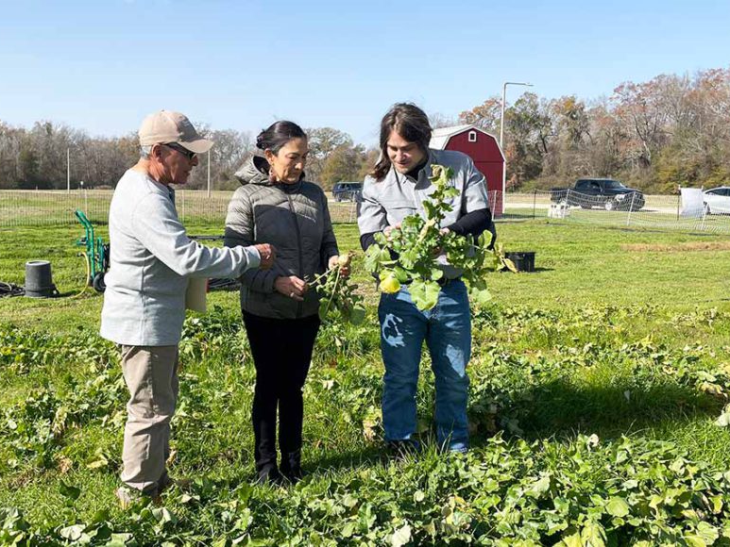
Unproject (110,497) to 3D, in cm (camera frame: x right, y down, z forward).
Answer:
(-126, 111, 342)

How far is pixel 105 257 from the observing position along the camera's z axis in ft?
33.2

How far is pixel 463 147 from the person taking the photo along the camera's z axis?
30.6 m

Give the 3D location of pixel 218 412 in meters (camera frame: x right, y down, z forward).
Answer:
(-0.92, 0.87, 4.37)

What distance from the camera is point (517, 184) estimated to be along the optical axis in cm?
6544

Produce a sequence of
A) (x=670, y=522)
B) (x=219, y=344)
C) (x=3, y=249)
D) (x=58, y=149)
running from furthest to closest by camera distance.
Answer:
(x=58, y=149)
(x=3, y=249)
(x=219, y=344)
(x=670, y=522)

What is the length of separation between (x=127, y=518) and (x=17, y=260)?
12.0m

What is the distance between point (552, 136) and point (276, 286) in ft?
232

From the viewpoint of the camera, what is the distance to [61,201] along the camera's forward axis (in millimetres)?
29890

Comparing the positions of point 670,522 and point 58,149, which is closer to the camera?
point 670,522

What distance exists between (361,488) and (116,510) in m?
1.15

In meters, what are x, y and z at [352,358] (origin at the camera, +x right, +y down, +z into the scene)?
(-0.11, 0.73, 5.99)

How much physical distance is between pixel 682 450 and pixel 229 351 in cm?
339

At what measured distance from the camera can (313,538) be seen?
2731mm

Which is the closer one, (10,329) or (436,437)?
(436,437)

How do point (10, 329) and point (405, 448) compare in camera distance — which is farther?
point (10, 329)

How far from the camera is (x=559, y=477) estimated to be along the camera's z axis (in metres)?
3.09

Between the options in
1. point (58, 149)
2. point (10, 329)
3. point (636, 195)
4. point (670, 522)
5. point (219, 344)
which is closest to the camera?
point (670, 522)

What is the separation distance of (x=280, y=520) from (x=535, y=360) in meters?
3.33

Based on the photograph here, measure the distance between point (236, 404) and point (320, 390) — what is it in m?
0.57

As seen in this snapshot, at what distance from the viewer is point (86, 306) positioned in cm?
894

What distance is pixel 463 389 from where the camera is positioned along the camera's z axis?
12.4 ft

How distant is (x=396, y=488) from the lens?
3143 millimetres
